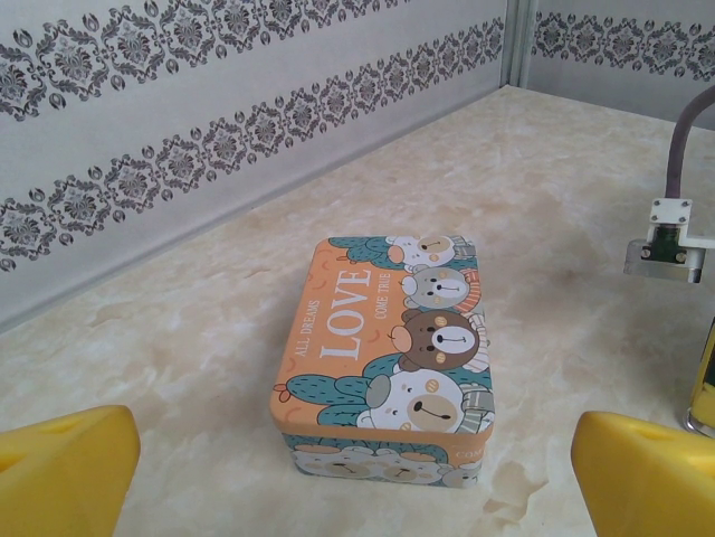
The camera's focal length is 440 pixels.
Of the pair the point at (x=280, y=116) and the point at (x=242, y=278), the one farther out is the point at (x=280, y=116).
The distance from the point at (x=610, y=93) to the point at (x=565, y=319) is 54.3 cm.
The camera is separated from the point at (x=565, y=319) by 37.2 cm.
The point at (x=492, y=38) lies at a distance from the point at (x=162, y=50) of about 57.5 cm.
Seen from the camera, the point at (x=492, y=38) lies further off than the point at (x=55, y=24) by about 37.4 cm.
